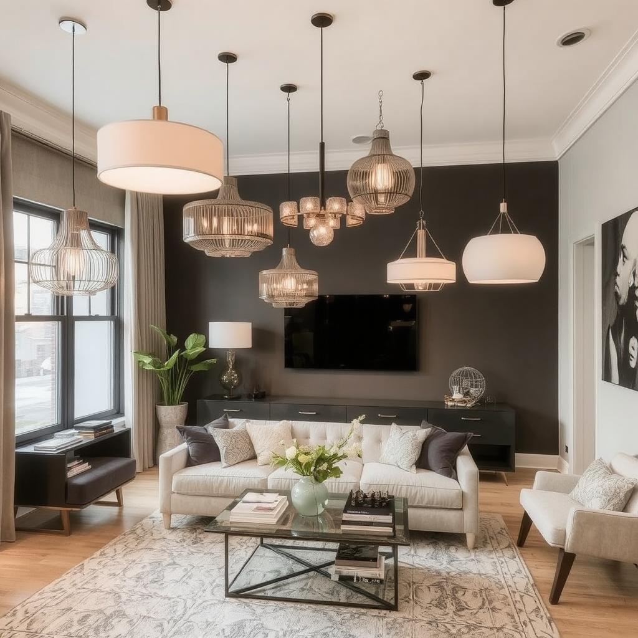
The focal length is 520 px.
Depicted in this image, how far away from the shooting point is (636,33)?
317 cm

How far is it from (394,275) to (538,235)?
126 inches

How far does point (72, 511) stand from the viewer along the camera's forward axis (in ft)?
13.6

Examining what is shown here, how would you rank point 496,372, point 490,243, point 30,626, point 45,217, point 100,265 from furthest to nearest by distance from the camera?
point 496,372 → point 45,217 → point 100,265 → point 30,626 → point 490,243

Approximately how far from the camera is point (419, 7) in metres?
2.90

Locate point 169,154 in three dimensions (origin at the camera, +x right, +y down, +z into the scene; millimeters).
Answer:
(-414, -454, 1431)

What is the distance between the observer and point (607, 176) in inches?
155

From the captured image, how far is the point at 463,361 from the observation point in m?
5.43

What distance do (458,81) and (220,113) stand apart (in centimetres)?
199

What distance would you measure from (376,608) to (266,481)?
1.29m

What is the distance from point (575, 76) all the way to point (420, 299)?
2.47 m

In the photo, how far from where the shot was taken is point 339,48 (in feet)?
11.0

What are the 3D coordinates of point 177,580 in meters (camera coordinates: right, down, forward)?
(-0.83, 1.53, 3.03)

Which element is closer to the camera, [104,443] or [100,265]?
[100,265]

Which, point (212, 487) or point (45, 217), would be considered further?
point (45, 217)

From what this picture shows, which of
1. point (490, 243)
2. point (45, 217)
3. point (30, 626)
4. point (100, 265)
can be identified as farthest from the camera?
point (45, 217)

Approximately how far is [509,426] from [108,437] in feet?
11.8

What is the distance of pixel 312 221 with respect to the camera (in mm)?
3221

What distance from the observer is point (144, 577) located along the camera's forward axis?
3.08 meters

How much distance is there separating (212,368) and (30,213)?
2.51 m

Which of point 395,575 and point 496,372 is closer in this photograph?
point 395,575

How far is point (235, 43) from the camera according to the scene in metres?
3.29

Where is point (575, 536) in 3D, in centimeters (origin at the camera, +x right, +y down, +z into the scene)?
(134, 114, 271)
